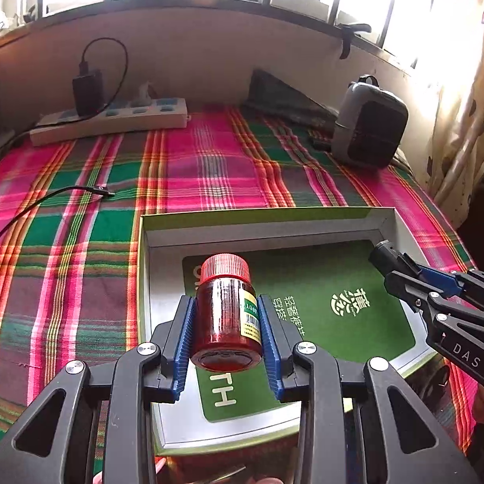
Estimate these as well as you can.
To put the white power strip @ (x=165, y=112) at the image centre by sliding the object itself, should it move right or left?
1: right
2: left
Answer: 1
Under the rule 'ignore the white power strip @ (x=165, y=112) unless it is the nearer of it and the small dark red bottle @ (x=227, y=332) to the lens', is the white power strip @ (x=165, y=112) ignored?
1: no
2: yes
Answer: 2
